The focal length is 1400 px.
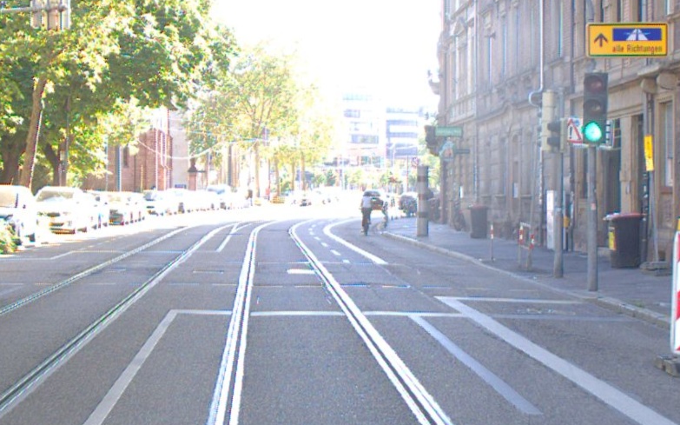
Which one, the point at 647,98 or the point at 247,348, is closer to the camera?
the point at 247,348

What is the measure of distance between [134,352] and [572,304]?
337 inches

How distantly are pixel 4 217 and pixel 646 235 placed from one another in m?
19.1

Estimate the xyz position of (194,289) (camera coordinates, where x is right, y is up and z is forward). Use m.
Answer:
(-2.26, -1.14, 21.70)

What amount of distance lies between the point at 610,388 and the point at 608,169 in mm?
22627

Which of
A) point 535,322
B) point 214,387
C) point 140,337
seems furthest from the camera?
point 535,322

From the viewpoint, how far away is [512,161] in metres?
44.4

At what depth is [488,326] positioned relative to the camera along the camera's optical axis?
53.3ft

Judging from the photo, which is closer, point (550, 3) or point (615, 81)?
point (615, 81)

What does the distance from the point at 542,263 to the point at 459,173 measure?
26.4 meters

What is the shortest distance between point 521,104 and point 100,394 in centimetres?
3230

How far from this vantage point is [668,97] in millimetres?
27500

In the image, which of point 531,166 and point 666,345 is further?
point 531,166

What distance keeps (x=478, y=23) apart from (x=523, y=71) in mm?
9964

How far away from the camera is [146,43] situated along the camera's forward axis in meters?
62.2

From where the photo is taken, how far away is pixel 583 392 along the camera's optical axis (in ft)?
36.0

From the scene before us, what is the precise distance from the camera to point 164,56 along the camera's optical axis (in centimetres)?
6143

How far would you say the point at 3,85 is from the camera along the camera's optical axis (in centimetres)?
4670

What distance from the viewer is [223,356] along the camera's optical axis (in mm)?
13178

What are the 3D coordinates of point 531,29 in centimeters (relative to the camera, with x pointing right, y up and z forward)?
(567, 519, 4179)

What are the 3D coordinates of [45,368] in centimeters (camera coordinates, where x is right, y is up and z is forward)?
(-255, -128, 1208)

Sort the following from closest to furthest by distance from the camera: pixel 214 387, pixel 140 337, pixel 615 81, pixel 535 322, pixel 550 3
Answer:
pixel 214 387 → pixel 140 337 → pixel 535 322 → pixel 615 81 → pixel 550 3

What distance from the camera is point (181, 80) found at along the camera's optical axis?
6573 cm
